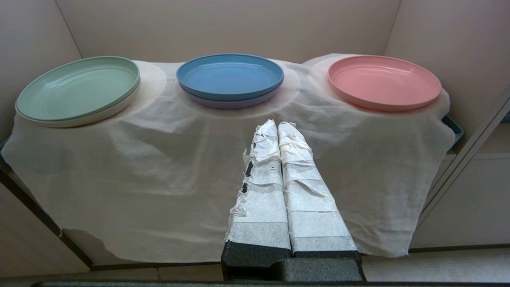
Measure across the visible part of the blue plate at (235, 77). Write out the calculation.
Real size: about 19.3 cm
Edges: (177, 77), (283, 77)
Size in the image = 283 - 177 = 106 px
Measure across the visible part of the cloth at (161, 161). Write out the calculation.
Real size: about 73.6 cm
Edges: (7, 162), (440, 161)
Size in the image = sqrt((440 - 7)^2 + (162 - 161)^2) = 433 px
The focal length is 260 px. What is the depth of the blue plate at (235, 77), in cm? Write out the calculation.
Distance from the camera = focal length * real size / size in the image = 260 * 19.3 / 106 = 47.3 cm
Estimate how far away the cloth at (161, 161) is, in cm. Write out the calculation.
Distance from the camera = focal length * real size / size in the image = 260 * 73.6 / 433 = 44.2 cm
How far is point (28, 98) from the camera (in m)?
0.42
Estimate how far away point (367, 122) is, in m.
0.42
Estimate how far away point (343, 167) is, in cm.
44.6
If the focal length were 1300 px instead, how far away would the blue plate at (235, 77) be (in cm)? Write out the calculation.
Distance from the camera = focal length * real size / size in the image = 1300 * 19.3 / 106 = 236.7 cm
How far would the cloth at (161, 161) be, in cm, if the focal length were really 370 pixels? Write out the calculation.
Distance from the camera = focal length * real size / size in the image = 370 * 73.6 / 433 = 62.9 cm
